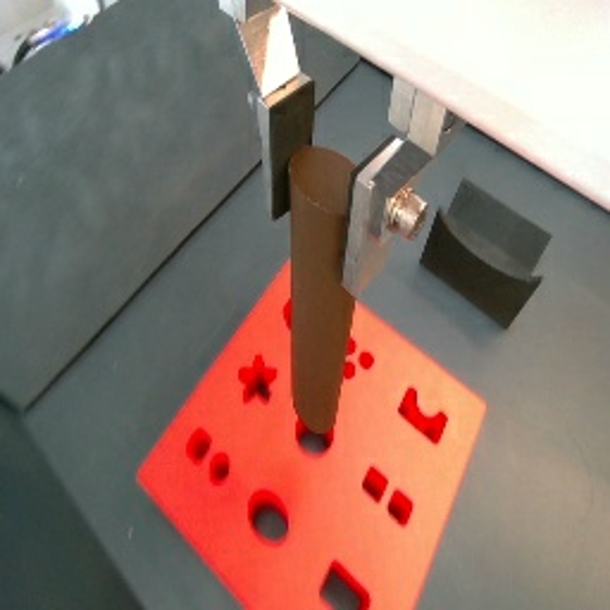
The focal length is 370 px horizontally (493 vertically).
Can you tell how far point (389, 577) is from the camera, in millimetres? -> About 291 mm.
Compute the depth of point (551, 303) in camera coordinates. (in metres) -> Roughly 0.457 m from the viewpoint.
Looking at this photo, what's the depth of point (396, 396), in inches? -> Its depth is about 13.9 in.
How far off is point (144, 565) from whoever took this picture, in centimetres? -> I'd say 33.6 cm.
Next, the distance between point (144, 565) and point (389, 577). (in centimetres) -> 21.7 cm
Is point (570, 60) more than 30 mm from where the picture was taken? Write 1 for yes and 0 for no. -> 1
